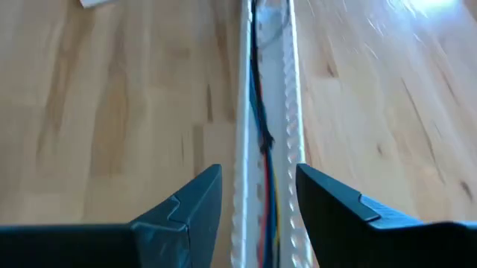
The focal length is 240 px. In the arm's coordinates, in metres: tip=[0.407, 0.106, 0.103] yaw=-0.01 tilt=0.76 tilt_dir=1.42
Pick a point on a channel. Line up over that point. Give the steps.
Channel: pixel (290, 112)
Spot straight below the gripper: (234, 204)
Gap right in the picture ≈ 0.059 m
Gap up in the picture ≈ 0.097 m
Picture right, in the arm's axes = (cos(yaw), sin(yaw)) = (cos(-0.01), sin(-0.01)) = (1.000, -0.010)
Picture up, in the arm's axes = (-sin(yaw), cos(yaw)) = (0.010, 1.000)
Move = gap right × picture right + gap up × picture up = 0.059 × (1.000, -0.010) + 0.097 × (0.010, 1.000) = (0.060, 0.096) m
New position = tip + move = (0.407, 0.106) + (0.060, 0.096) = (0.467, 0.202) m
Distance to move = √(0.060² + 0.096²) = 0.113 m
Lined up to begin with (within 0.02 m)? 0.113 ≥ 0.02, so no
